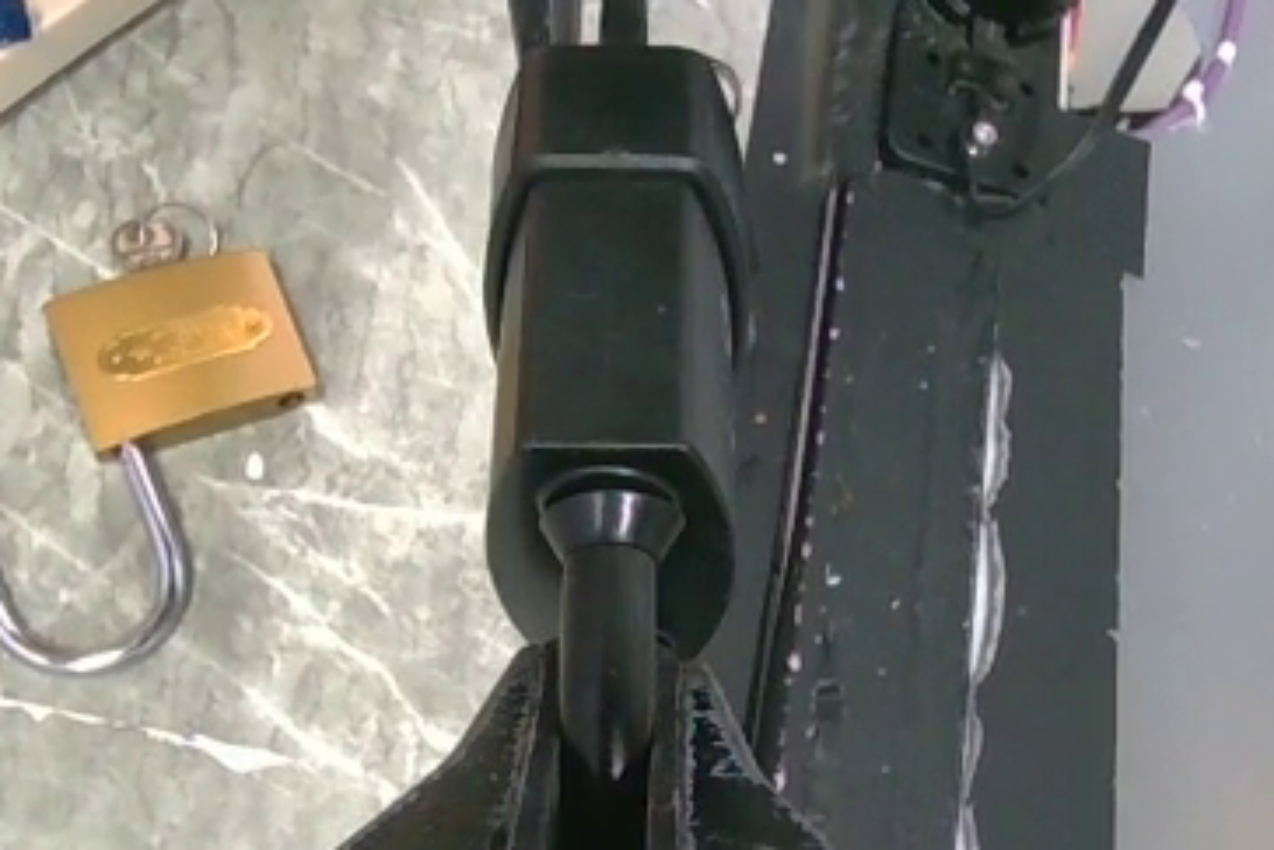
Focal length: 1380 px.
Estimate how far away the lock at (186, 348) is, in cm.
39.4
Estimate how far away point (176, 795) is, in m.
0.377
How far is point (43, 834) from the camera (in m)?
0.364
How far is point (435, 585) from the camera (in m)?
0.417
